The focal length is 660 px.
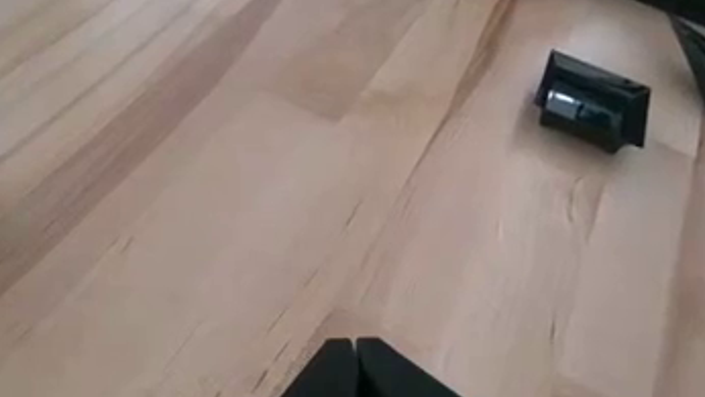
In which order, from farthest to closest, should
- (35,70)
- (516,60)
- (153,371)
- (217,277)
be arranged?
(516,60) > (35,70) > (217,277) > (153,371)

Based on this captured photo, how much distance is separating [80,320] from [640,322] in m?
0.240

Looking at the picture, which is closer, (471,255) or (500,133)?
(471,255)

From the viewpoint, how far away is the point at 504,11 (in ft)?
1.543

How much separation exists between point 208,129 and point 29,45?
10.9 cm

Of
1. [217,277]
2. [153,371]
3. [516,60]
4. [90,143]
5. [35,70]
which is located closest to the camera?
[153,371]

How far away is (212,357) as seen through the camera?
0.791 feet

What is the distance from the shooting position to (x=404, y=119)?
0.366 m

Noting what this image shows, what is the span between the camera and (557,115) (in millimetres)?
382

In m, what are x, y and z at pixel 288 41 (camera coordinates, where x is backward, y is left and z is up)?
(-0.391, 0.038, 0.090)

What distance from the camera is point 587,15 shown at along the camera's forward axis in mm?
490

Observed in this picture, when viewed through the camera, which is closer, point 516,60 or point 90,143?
point 90,143

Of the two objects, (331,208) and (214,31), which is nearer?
(331,208)

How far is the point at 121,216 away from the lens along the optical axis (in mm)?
277

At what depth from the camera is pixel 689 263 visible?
1.105 ft

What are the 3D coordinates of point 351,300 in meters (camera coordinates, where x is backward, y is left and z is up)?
(-0.274, 0.001, -0.043)

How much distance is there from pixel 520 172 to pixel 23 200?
0.796 feet

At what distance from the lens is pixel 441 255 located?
0.994ft

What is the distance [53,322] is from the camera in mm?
236

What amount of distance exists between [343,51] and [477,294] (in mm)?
175

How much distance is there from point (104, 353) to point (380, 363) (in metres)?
0.173

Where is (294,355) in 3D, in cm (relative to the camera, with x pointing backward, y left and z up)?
(-25.0, 2.3, -6.1)

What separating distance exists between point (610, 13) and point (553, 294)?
0.280 metres
